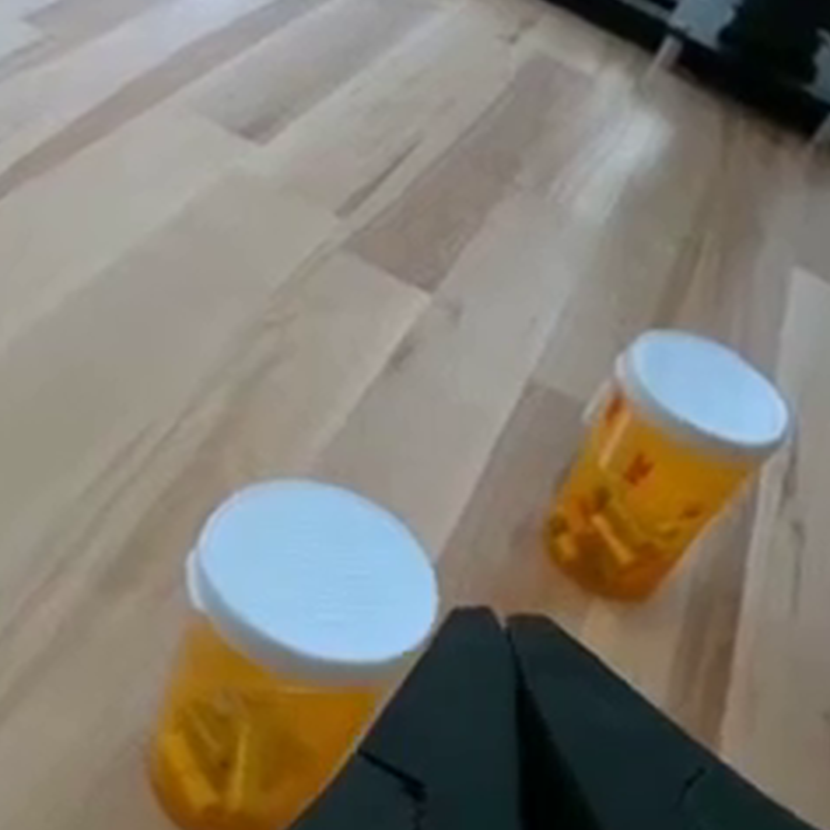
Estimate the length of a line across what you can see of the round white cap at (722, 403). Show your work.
Real size ≈ 4.7 cm
Endpoints: (622, 354), (785, 435)
Size in the image = √((785 − 622)² + (435 − 354)²) = 182 px
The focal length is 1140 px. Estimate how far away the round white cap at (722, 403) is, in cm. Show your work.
Distance from the camera = focal length × real size / size in the image = 1140 × 4.7 / 182 = 29.4 cm
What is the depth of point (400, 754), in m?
0.075
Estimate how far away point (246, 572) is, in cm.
19.8
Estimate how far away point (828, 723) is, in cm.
31.9
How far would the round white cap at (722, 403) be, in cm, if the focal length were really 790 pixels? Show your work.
Distance from the camera = focal length × real size / size in the image = 790 × 4.7 / 182 = 20.4 cm
